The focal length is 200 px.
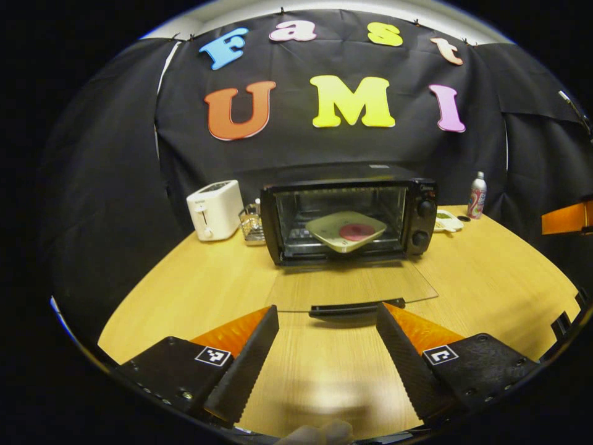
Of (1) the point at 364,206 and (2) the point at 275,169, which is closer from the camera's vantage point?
(1) the point at 364,206

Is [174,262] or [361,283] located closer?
[361,283]

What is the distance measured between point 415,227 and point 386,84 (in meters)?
0.723

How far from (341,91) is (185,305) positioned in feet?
2.883

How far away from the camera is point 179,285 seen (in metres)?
0.354

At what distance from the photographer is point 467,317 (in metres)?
0.178

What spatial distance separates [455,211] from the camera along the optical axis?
0.516m

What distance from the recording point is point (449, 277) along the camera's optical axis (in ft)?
0.880

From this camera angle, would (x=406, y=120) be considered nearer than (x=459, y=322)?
No

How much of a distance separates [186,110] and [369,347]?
3.253ft

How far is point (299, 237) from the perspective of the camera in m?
0.408

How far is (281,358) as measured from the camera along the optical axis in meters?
0.198

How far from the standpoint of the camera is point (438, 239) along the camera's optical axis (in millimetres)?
388

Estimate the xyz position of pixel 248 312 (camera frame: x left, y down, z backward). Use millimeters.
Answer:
(83, 162, -284)

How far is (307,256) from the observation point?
0.367m

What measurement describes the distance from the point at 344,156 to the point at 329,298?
1.881ft

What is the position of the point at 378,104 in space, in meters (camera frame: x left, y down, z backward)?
(-0.294, -0.533, -0.598)

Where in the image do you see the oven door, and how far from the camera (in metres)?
(349, 289), 0.305 metres
